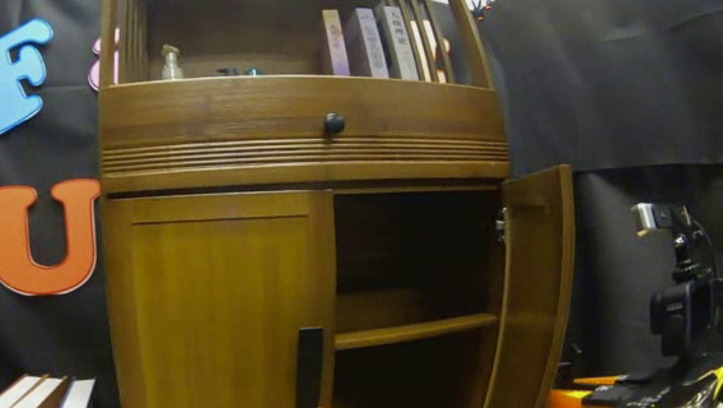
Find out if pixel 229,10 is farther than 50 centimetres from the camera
Yes.
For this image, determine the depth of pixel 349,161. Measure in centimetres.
48.6 centimetres.
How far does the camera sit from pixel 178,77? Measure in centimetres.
71.6 centimetres.
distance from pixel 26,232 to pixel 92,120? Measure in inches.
13.4 inches.
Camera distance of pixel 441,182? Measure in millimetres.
533 millimetres.
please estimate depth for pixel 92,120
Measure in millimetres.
766 millimetres.
